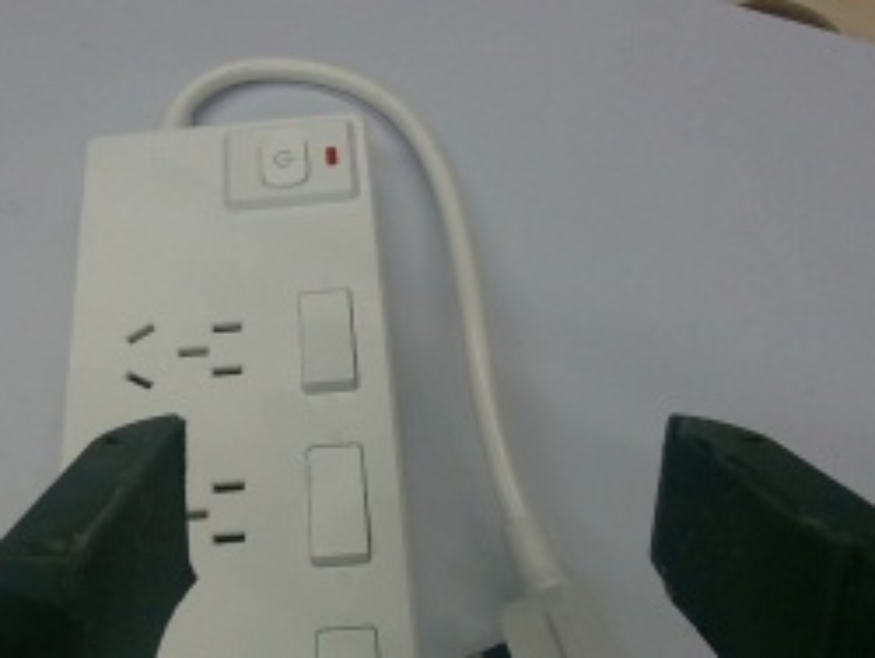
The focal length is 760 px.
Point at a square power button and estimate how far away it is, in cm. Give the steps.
Pixel: (288, 162)
Endpoints: (228, 170), (353, 158)
Apparent size = √((353 - 228)² + (170 - 158)²) = 126 px
Actual size ≈ 3.7 cm
Distance = focal length × actual size / apparent size = 760 × 3.7 / 126 = 22.3 cm
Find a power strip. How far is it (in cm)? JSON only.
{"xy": [225, 337], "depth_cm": 20.3}
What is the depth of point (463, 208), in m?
0.23
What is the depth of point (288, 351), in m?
0.20
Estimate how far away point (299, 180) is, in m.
0.22
